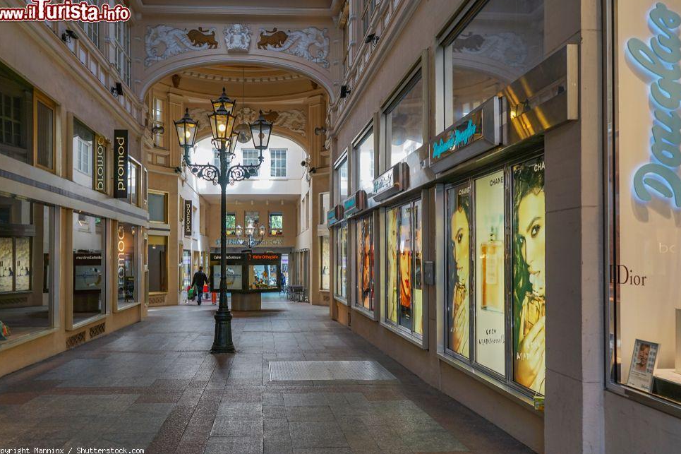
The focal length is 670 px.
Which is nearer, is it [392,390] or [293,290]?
[392,390]

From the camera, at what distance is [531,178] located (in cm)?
609

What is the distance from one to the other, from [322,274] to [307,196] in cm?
622

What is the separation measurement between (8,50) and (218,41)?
10403mm

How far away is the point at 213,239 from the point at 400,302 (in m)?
34.4

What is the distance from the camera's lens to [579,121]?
4.85 metres

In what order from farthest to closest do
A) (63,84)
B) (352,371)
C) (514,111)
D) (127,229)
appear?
(127,229) → (63,84) → (352,371) → (514,111)

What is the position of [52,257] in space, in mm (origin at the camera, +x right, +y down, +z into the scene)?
(-5009, 528, 11656)

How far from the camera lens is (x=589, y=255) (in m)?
4.75

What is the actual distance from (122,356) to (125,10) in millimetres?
8421

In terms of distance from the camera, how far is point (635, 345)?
456 centimetres

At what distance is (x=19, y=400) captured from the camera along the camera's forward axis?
7.71 m

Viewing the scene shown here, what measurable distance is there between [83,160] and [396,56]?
6.71 meters

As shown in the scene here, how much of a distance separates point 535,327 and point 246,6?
15.5 m

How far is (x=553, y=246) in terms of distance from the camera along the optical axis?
519cm

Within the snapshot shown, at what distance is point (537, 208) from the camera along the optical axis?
595cm

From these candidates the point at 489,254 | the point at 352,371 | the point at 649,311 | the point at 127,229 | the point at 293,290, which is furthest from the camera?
the point at 293,290

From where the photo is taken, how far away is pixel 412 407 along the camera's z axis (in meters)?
7.37

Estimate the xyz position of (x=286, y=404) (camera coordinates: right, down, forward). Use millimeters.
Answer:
(-600, 1981, 7510)

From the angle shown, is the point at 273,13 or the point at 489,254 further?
the point at 273,13

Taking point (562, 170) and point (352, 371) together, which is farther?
point (352, 371)

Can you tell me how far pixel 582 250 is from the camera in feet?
15.6

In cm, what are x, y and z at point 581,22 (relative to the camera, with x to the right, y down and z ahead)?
(173, -147, 483)
